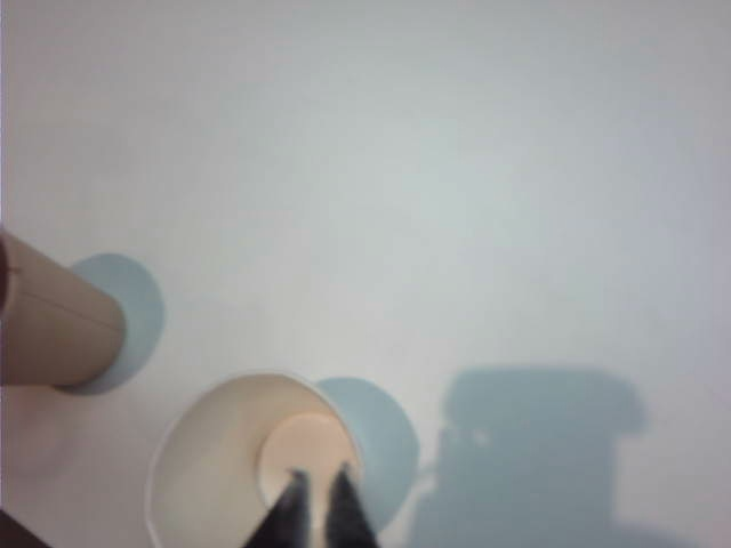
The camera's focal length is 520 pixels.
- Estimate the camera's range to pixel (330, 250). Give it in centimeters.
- 28.6 centimeters
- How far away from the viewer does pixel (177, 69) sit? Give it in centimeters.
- 33.6 centimeters
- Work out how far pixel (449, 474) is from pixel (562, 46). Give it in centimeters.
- 24.6 centimeters
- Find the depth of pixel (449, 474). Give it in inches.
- 9.6 inches
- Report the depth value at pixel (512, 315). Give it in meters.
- 0.263 meters
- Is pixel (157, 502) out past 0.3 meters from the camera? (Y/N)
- N
